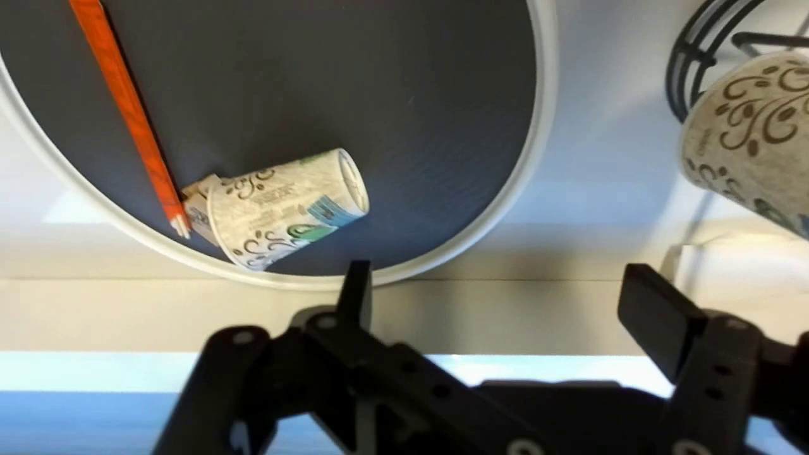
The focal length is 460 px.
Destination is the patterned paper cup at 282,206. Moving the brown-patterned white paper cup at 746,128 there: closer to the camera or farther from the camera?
farther
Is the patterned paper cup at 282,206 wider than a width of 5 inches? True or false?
false
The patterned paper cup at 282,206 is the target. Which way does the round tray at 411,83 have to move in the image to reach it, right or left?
left
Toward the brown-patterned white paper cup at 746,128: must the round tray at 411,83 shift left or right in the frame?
right
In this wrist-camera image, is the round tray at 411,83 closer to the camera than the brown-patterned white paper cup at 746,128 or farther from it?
farther
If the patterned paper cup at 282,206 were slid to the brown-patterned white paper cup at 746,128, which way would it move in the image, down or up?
up
